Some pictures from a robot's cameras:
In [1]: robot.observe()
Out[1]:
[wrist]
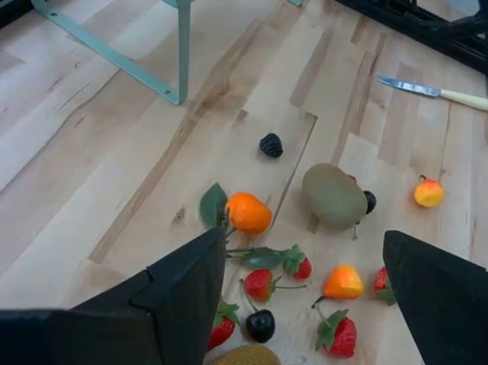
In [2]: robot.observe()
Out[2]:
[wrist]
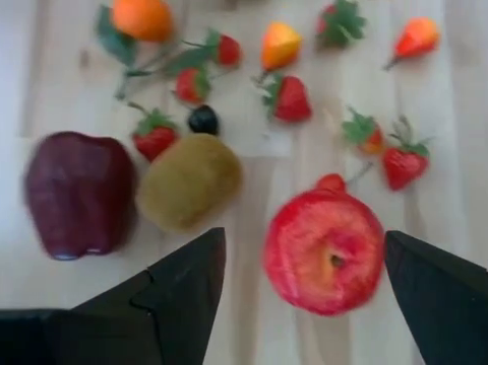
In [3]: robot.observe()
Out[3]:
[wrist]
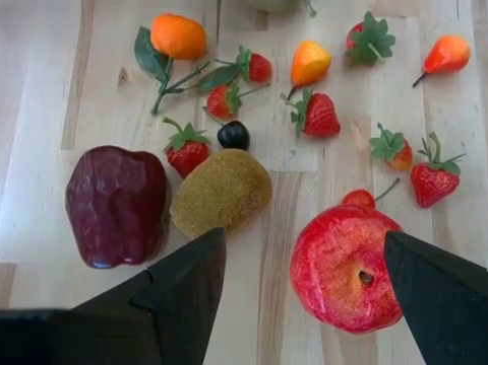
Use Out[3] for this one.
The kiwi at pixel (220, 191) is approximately 6.9 centimetres in width.
